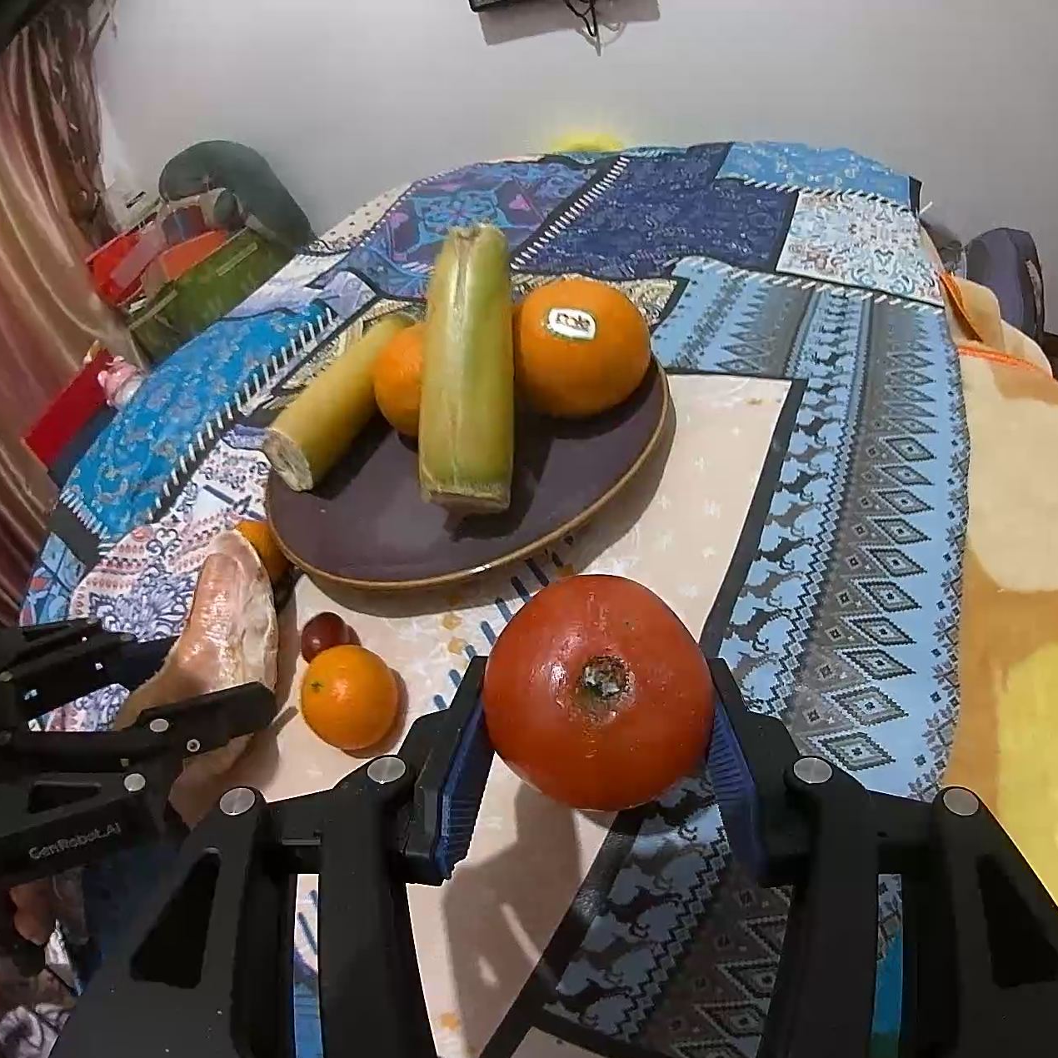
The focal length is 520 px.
Prompt: Not the length, the width: how wide is the red tomato at [597, 681] in centimeters? Round it.
Response: 4

Prompt: Out of the patterned blue patchwork cloth at [773, 261] and the dark purple plate, which one is the farther away?
Response: patterned blue patchwork cloth

